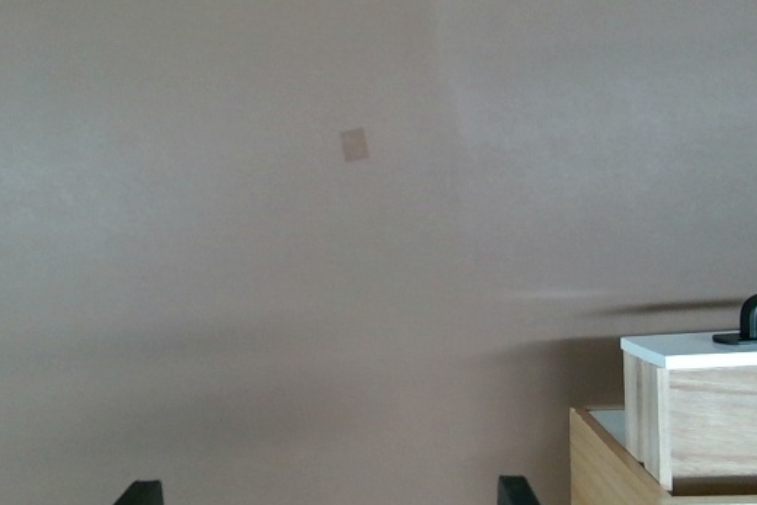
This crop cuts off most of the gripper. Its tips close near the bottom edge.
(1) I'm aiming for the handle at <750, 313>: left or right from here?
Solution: Right.
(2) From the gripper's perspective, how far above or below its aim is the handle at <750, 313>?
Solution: Up by 0.8cm.
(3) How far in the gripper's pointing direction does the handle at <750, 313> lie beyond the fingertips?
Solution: 27.6cm.
